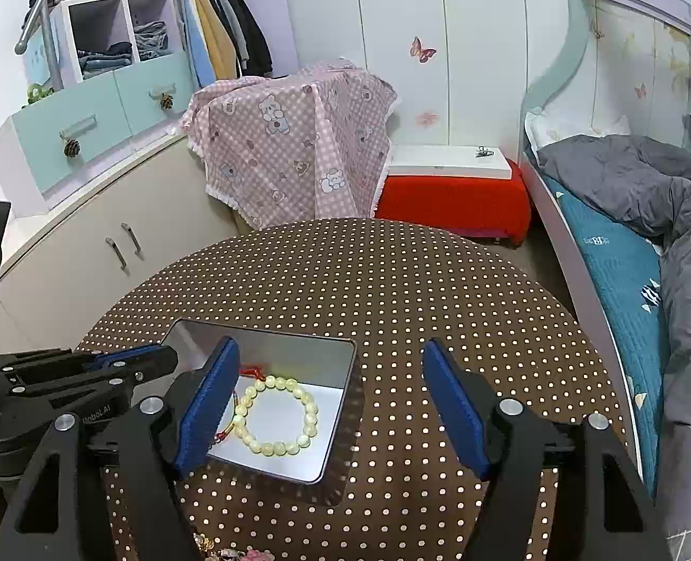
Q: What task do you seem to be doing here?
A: I seem to be picking up or putting down beaded jewelry at a metal box.
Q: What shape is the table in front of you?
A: Round
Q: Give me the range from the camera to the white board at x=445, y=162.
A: 130.2 cm
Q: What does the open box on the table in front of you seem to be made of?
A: It seems to be made of shiny silver metal.
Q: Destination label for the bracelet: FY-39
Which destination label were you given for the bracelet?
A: FY-39
